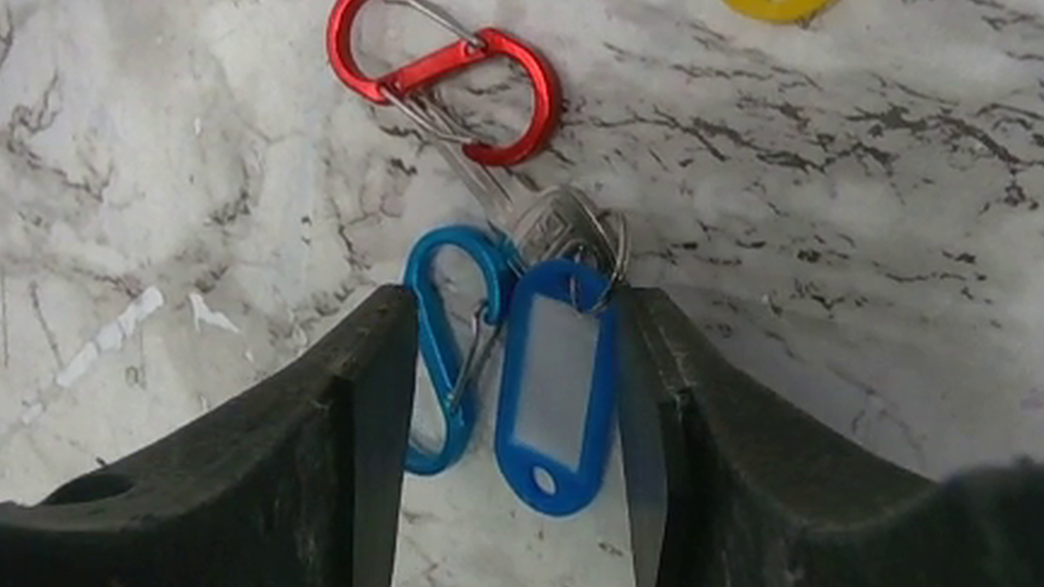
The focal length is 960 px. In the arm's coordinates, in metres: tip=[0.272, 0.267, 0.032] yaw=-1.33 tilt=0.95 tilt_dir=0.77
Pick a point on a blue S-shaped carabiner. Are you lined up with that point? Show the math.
Blue S-shaped carabiner: at (438, 341)
Going straight down, the gripper lands at: (572, 286)
Gap right in the picture ≈ -0.030 m
Gap up in the picture ≈ -0.014 m
Picture right, in the arm's axes = (cos(yaw), sin(yaw)) = (cos(-1.33), sin(-1.33)) = (0.238, -0.971)
Picture up, in the arm's axes = (-sin(yaw), cos(yaw)) = (0.971, 0.238)
Move = gap right · picture right + gap up · picture up = -0.030 · (0.238, -0.971) + (-0.014) · (0.971, 0.238) = (-0.021, 0.026) m
New position = tip + move = (0.272, 0.267) + (-0.021, 0.026) = (0.251, 0.293) m
Length of the move = √((-0.021)² + 0.026²) = 0.033 m
Lined up (within 0.02 m)? 0.033 ≥ 0.02, so no
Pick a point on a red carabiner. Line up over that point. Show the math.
Red carabiner: at (486, 44)
Going straight down, the gripper lands at: (572, 286)
Gap right in the picture ≈ -0.015 m
Gap up in the picture ≈ 0.041 m
Picture right, in the arm's axes = (cos(yaw), sin(yaw)) = (cos(-1.33), sin(-1.33)) = (0.238, -0.971)
Picture up, in the arm's axes = (-sin(yaw), cos(yaw)) = (0.971, 0.238)
Move = gap right · picture right + gap up · picture up = -0.015 · (0.238, -0.971) + 0.041 · (0.971, 0.238) = (0.036, 0.024) m
New position = tip + move = (0.272, 0.267) + (0.036, 0.024) = (0.308, 0.291) m
Length of the move = √(0.036² + 0.024²) = 0.043 m
Lined up to begin with (within 0.02 m)? 0.043 ≥ 0.02, so no
